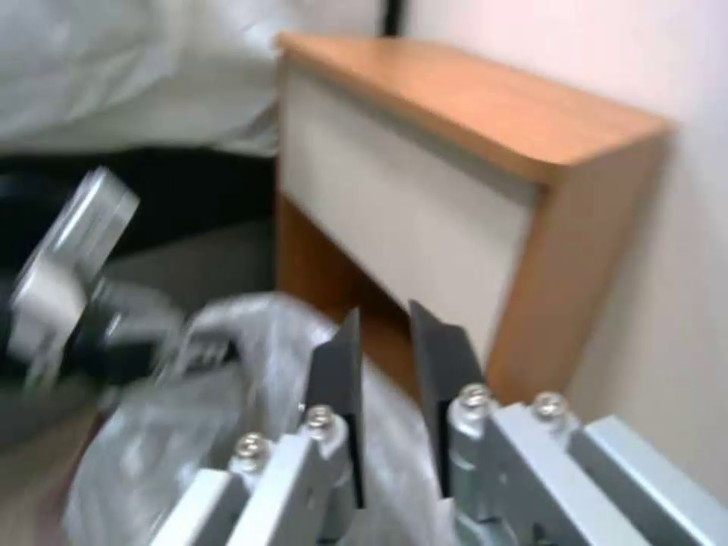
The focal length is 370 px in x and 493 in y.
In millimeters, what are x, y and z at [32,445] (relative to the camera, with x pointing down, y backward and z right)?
(190, -541, -493)

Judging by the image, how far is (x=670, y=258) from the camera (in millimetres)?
475

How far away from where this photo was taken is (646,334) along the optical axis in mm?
515

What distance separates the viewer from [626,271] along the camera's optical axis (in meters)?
0.518

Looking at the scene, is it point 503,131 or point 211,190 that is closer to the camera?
point 503,131

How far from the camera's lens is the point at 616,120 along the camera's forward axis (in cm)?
39.3

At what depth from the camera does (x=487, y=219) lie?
0.985 feet

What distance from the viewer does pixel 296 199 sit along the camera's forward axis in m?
0.531

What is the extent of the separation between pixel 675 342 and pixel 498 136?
415mm

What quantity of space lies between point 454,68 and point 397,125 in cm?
17.9

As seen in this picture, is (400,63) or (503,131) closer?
(503,131)

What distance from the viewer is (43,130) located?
0.387m

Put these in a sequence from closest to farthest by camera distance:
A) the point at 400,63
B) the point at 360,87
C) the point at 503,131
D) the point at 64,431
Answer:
the point at 503,131
the point at 360,87
the point at 400,63
the point at 64,431

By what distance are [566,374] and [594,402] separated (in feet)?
0.246

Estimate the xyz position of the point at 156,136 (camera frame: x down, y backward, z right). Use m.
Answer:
(-0.135, -0.475, -0.270)

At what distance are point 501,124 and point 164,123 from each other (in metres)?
0.415

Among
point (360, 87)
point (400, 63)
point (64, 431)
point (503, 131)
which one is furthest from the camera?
point (64, 431)

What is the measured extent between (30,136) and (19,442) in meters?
0.367

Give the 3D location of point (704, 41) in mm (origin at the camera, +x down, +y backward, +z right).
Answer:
(-198, -413, 384)

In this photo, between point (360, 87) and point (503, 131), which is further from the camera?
point (360, 87)

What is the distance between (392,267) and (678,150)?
373 millimetres

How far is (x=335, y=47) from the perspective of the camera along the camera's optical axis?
0.450 meters

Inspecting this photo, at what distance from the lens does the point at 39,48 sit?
0.352 m
